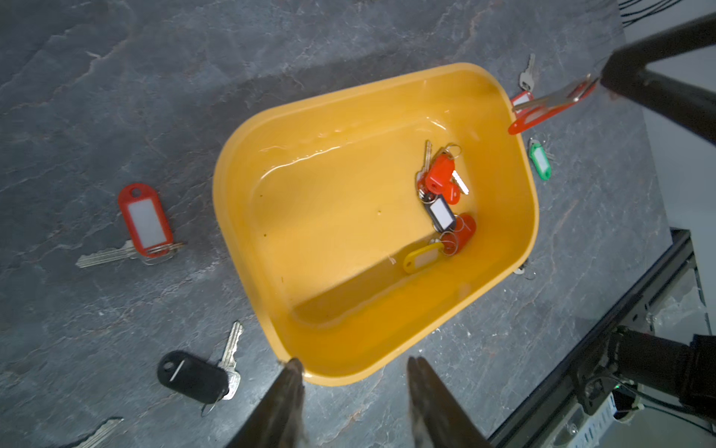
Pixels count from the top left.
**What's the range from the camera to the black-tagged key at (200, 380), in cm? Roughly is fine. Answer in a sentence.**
It's about 18 centimetres away.

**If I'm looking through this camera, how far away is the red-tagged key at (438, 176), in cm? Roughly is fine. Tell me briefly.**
Around 25 centimetres.

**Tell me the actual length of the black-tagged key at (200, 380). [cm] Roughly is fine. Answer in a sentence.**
I'd put the black-tagged key at (200, 380) at 5 centimetres.

